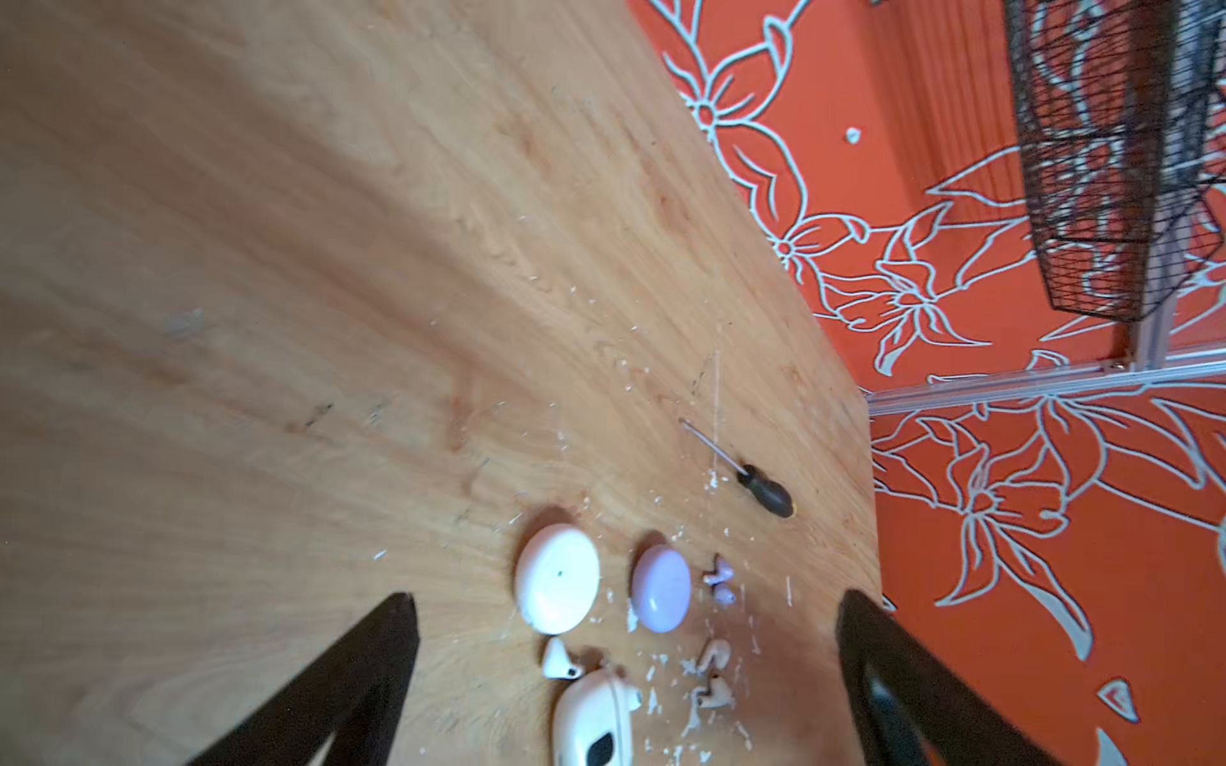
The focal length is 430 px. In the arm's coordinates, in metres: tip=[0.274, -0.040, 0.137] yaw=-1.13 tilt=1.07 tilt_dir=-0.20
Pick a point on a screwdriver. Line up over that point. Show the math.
Screwdriver: at (768, 490)
Going straight down, the gripper lands at: (381, 571)
Offset right in the image ≈ 0.342 m
Offset up in the image ≈ 0.042 m
Image right, in the arm's axes = (cos(yaw), sin(yaw)) = (cos(-1.13), sin(-1.13)) = (0.427, -0.904)
Image up, in the arm's axes = (-sin(yaw), cos(yaw)) = (0.904, 0.427)
Move = offset right × image right + offset up × image up = 0.342 × (0.427, -0.904) + 0.042 × (0.904, 0.427) = (0.184, -0.291) m
New position = tip + move = (0.274, -0.040) + (0.184, -0.291) = (0.458, -0.331) m
Distance to move = √(0.184² + (-0.291)²) = 0.344 m
Lined up already (within 0.02 m)? 0.344 ≥ 0.02, so no
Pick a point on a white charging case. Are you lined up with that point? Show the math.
White charging case: at (559, 562)
Going straight down, the gripper lands at: (381, 571)
Offset right in the image ≈ 0.079 m
Offset up in the image ≈ -0.001 m
Image right, in the arm's axes = (cos(yaw), sin(yaw)) = (cos(-1.13), sin(-1.13)) = (0.427, -0.904)
Image up, in the arm's axes = (-sin(yaw), cos(yaw)) = (0.904, 0.427)
Move = offset right × image right + offset up × image up = 0.079 × (0.427, -0.904) + (-0.001) × (0.904, 0.427) = (0.033, -0.072) m
New position = tip + move = (0.274, -0.040) + (0.033, -0.072) = (0.307, -0.112) m
Distance to move = √(0.033² + (-0.072)²) = 0.079 m
Lined up (within 0.02 m)? 0.079 ≥ 0.02, so no
